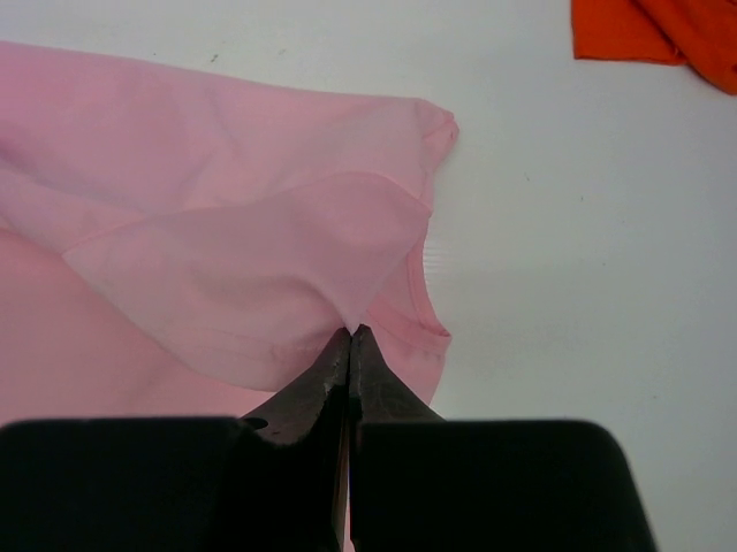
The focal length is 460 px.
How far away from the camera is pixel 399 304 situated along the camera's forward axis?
0.32 meters

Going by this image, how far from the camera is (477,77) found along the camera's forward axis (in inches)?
13.26

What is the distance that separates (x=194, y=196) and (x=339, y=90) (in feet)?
0.40

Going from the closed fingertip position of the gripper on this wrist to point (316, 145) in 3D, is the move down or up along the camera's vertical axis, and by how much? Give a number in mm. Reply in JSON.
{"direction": "up", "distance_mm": 111}

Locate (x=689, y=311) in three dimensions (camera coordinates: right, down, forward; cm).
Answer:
(26.6, 2.7, 37.6)

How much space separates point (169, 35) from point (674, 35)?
0.38 m

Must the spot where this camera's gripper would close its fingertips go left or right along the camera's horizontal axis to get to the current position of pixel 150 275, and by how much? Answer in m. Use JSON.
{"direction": "left", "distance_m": 0.138}

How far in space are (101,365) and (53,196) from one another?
0.11m

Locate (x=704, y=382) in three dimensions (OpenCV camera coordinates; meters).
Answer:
(0.281, 0.087, 0.379)

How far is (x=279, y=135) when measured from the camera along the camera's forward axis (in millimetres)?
307

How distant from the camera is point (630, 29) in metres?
0.36

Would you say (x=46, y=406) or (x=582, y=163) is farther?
(x=582, y=163)

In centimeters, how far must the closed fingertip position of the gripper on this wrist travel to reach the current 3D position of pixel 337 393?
5.8

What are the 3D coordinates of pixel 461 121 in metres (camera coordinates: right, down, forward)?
(0.066, -0.116, 0.333)

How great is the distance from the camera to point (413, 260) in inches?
12.64

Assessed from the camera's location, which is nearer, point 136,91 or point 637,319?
point 136,91

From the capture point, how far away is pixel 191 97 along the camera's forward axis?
293mm

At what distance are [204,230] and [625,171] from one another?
32.8 cm

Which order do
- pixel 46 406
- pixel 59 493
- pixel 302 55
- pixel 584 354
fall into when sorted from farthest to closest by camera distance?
pixel 584 354, pixel 302 55, pixel 46 406, pixel 59 493

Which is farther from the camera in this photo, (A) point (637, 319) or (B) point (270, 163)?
(A) point (637, 319)

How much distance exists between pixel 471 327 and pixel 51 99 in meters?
0.31

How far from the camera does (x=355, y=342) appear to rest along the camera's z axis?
0.13m

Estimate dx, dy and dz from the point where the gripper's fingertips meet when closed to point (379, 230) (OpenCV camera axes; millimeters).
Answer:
(11, -52, 161)

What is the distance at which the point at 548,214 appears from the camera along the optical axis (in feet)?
1.14

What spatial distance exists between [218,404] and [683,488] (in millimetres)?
377

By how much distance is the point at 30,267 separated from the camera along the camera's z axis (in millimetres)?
271

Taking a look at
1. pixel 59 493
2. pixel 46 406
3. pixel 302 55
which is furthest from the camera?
pixel 302 55
